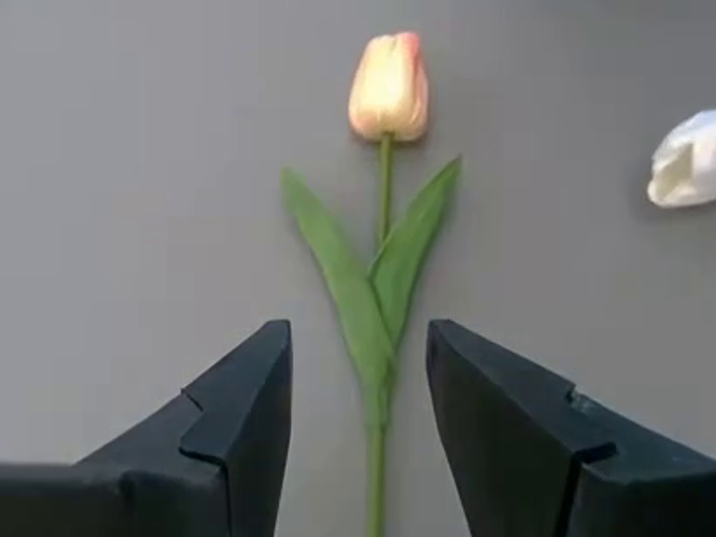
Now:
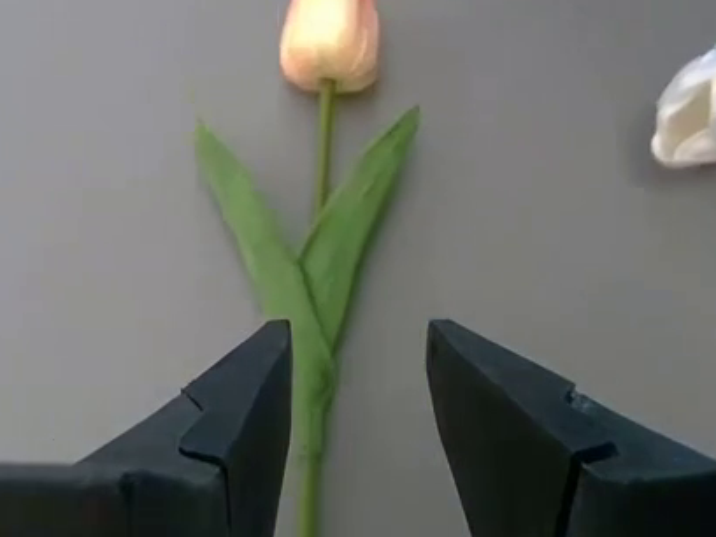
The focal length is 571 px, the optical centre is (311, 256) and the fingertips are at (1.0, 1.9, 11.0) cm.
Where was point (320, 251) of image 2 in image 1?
[384, 271]
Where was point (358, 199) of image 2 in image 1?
[414, 229]
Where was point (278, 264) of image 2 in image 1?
[352, 281]
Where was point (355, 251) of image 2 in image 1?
[412, 270]
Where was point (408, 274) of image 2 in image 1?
[453, 290]
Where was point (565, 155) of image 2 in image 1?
[579, 196]
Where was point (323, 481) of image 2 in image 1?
[389, 455]
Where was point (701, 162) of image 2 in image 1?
[686, 204]
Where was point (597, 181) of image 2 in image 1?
[604, 218]
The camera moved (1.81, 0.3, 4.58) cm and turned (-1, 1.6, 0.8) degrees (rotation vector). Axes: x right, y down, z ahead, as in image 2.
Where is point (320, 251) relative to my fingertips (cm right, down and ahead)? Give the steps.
Match in image 1: (384, 271)
Lens distortion: small
Without the rotation = (384, 271) rotated by (1, -1.6, -0.8) degrees = (368, 260)
Parallax in x = 368 - 320 = 48 px
Pixels from centre = 368 - 311 = 57 px
Depth = (focal length · move right - pixels from centre · move ahead) / parallax = (571 · 1.81 - 57 · 4.58) / 48 = (1033.51 - 261.06) / 48 = 772.45 / 48 = 16.1 cm
Right of the camera = (x - centre x) · depth / focal length = (320 - 311) · 16.1 / 571 = 0.3 cm
Down from the camera = (y - centre y) · depth / focal length = (251 - 256) · 16.1 / 571 = -0.1 cm
Offset = (right, down, depth) - fingertips = (0.3, -0.1, 16.1) - (1.0, 1.9, 11.0) = (-0.7, -2.0, 5.1) cm
Between the fingers? no
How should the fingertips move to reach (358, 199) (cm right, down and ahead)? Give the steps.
Match in image 1: (414, 229)
Lens distortion: small
Without the rotation = (414, 229) rotated by (1, -1.6, -0.8) degrees = (397, 218)
Parallax in x = 397 - 358 = 39 px
Pixels from centre = 397 - 311 = 86 px
Depth = (focal length · move right - pixels from centre · move ahead) / parallax = (571 · 1.81 - 86 · 4.58) / 39 = (1033.51 - 393.88) / 39 = 639.63 / 39 = 16.4 cm
Right of the camera = (x - centre x) · depth / focal length = (358 - 311) · 16.4 / 571 = 1.3 cm
Down from the camera = (y - centre y) · depth / focal length = (199 - 256) · 16.4 / 571 = -1.6 cm
Offset = (right, down, depth) - fingertips = (1.3, -1.6, 16.4) - (1.0, 1.9, 11.0) = (0.3, -3.5, 5.4) cm
Between the fingers? no
